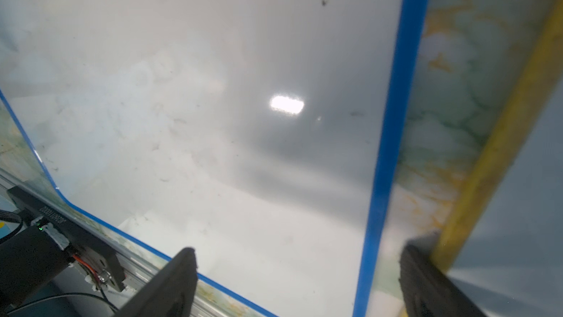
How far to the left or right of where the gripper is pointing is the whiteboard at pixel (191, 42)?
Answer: Left 3.8cm.
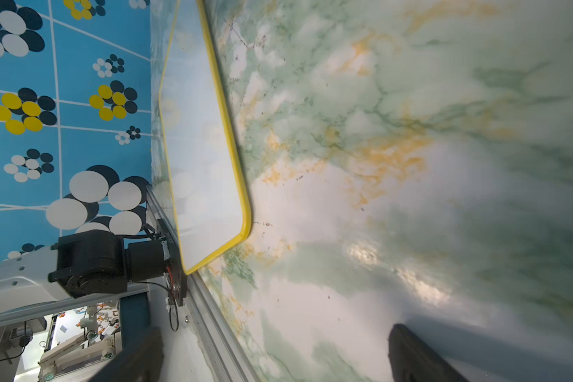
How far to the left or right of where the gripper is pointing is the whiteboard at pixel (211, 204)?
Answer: Left 5.8cm.
